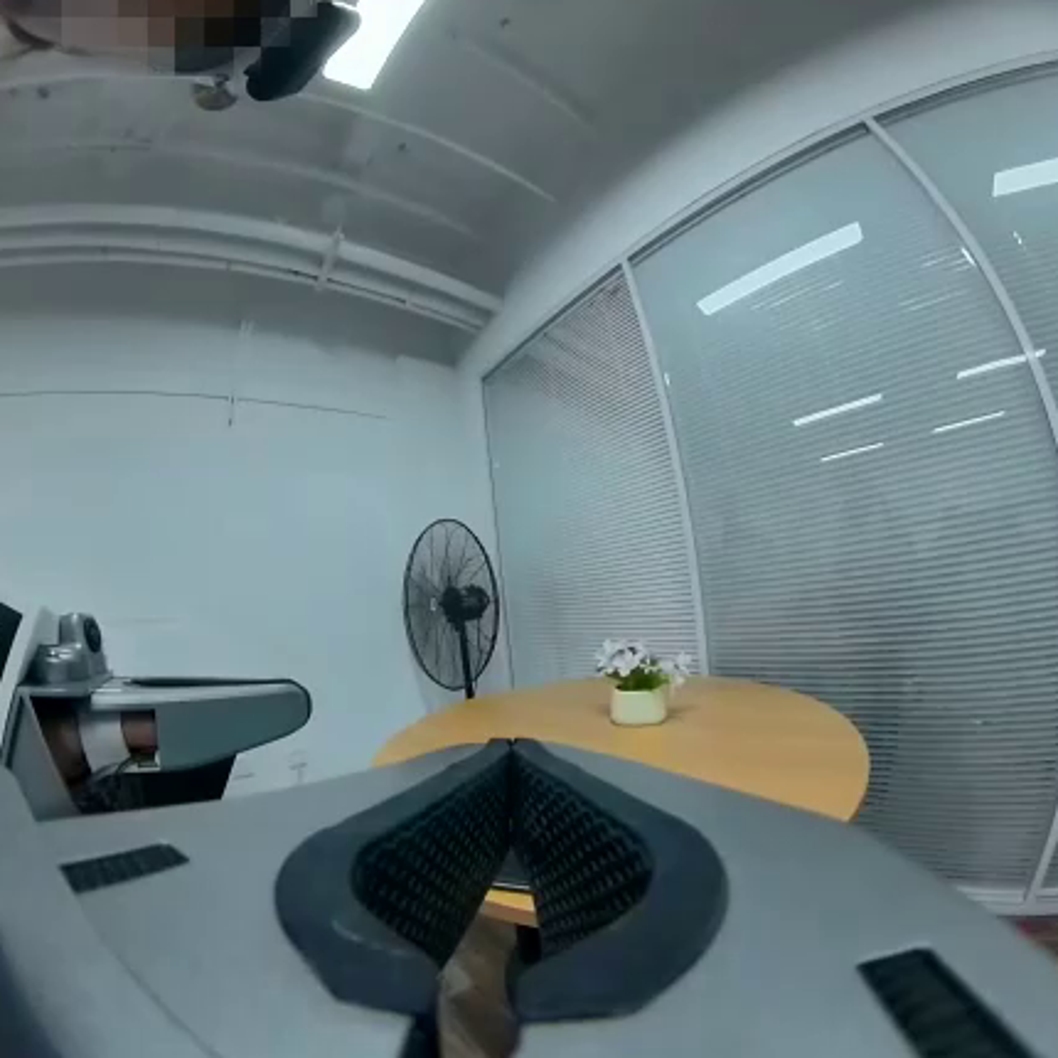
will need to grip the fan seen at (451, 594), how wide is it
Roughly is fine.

0.4 meters

